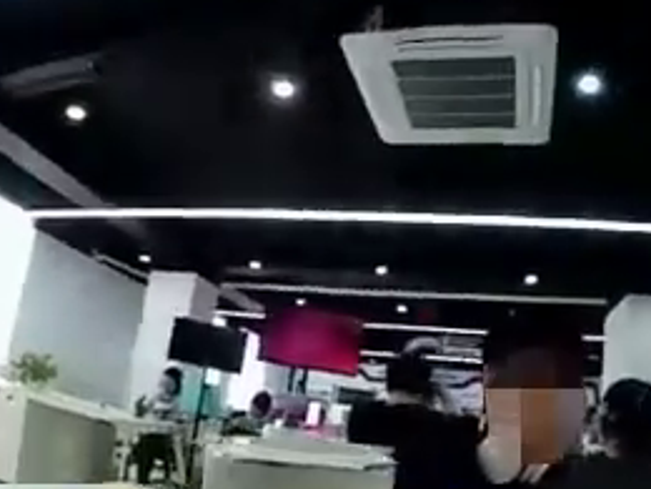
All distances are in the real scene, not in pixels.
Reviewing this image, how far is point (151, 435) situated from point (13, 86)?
300.2 cm

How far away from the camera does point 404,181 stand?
4182 millimetres

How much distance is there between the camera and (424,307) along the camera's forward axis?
597.1 centimetres

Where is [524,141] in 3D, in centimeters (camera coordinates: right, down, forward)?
(117.0, -60.6, 291.4)

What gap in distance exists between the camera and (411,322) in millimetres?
5977

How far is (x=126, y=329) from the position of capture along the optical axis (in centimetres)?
634.9

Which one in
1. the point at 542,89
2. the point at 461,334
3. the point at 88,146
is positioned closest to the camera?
the point at 542,89

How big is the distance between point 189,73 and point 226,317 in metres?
3.596

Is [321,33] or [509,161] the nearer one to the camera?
[321,33]

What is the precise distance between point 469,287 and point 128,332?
4.216 meters

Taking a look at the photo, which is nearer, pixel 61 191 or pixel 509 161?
pixel 509 161

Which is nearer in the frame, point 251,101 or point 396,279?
point 251,101

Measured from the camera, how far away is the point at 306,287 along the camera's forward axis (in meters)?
6.116

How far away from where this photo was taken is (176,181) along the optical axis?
15.549 ft

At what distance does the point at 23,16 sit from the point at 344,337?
294.8cm

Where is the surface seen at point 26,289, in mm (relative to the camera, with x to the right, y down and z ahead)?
(-3327, 481, 5210)

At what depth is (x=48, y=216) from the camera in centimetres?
535.5

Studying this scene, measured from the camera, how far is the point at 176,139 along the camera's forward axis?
13.223 feet

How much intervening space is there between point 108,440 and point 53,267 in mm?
2643

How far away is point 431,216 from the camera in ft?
13.795

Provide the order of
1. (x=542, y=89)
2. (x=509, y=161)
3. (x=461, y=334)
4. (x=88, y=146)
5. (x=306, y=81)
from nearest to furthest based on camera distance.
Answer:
(x=542, y=89) → (x=306, y=81) → (x=509, y=161) → (x=88, y=146) → (x=461, y=334)

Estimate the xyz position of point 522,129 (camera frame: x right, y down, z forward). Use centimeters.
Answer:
(111.7, -65.6, 280.9)

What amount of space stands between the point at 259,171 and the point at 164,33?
166.9cm
